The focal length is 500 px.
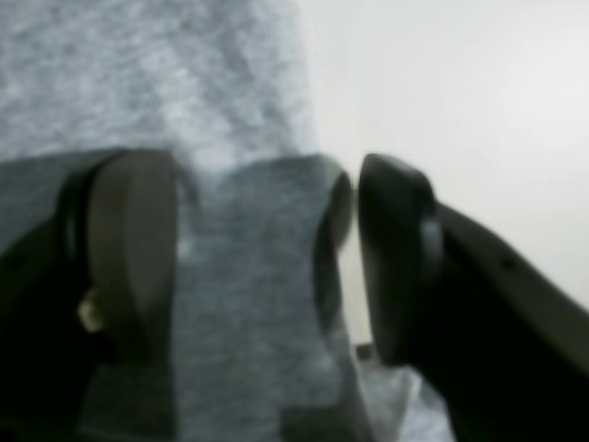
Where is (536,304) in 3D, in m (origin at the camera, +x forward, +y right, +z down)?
(0.069, 0.033, 0.011)

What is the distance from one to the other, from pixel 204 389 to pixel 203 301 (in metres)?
0.02

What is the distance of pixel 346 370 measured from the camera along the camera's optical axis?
0.13 metres

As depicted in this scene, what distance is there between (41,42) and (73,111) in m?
0.01

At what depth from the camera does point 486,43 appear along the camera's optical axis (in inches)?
4.44

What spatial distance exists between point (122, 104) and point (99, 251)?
0.142 ft

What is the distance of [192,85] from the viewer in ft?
0.36

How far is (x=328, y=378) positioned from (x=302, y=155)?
2.27 inches

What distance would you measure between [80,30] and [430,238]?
0.08 m

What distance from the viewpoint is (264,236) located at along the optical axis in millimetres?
119

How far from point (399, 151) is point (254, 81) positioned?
1.46 inches

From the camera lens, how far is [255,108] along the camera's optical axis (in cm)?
11.1

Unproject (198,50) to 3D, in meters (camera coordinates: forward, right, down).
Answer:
(0.107, -0.021, -0.037)

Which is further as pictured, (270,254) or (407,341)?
(270,254)

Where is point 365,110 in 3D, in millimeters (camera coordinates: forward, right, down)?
(113, 16, -25)

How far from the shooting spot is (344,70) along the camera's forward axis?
4.35 inches

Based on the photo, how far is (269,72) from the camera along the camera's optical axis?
0.11m

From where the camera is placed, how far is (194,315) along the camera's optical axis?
4.74 inches

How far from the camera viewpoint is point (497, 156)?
0.393 ft

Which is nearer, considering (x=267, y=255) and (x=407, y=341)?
(x=407, y=341)
